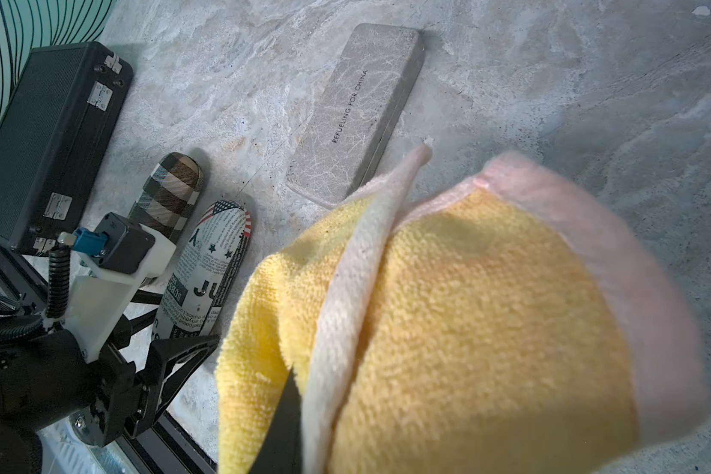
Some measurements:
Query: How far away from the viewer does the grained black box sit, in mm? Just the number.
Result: 411
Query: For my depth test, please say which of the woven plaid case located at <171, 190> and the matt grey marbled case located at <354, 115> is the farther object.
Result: woven plaid case
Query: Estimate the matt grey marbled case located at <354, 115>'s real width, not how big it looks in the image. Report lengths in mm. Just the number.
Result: 74
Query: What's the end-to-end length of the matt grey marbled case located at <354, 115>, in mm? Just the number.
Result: 165
